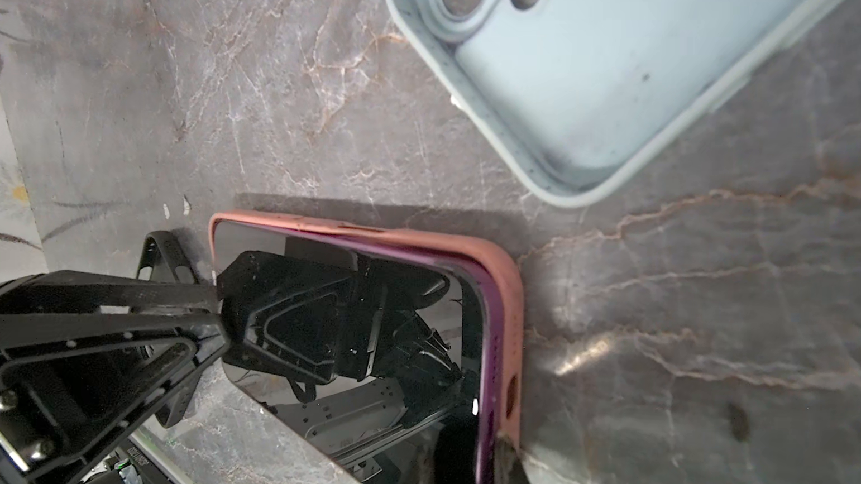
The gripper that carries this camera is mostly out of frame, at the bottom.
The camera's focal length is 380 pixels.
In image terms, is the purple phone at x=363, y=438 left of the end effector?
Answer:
yes
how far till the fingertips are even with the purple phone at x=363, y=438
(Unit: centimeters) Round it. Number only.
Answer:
2
